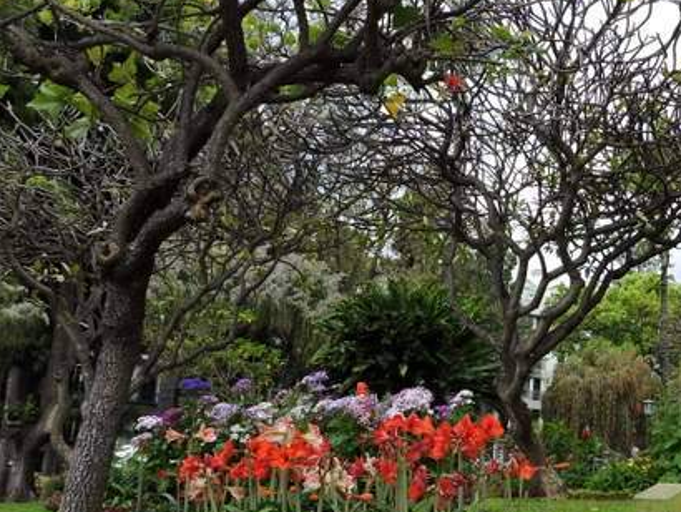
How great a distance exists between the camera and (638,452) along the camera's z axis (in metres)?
13.2

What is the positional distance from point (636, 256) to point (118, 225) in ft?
19.1

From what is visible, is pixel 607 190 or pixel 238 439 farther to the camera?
pixel 607 190

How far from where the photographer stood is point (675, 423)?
10.8 meters

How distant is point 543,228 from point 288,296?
29.0 ft

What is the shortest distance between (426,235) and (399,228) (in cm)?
124

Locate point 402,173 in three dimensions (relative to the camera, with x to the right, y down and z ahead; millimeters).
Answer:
(724, -940, 10430)

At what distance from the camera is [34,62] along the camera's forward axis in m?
6.68

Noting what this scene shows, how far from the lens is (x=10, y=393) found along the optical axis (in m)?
18.9

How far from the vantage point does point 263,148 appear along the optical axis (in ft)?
31.6

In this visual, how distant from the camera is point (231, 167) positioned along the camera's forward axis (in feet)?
32.1

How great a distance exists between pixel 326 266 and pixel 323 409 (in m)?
11.8

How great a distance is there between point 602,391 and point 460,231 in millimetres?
12392

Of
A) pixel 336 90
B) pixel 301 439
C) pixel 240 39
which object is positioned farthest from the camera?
pixel 336 90

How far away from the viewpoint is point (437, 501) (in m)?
5.10

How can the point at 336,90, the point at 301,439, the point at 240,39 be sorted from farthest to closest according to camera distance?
the point at 336,90 > the point at 240,39 > the point at 301,439

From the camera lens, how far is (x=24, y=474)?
56.8 feet

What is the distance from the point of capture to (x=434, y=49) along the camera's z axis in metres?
6.24

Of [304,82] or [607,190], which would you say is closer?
[304,82]

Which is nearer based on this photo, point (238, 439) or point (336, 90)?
point (238, 439)

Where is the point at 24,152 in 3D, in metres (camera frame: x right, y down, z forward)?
(-3.51, -1.14, 10.61)

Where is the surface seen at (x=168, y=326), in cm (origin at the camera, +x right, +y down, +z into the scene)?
(-161, 67, 870)

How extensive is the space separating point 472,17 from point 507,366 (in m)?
4.55
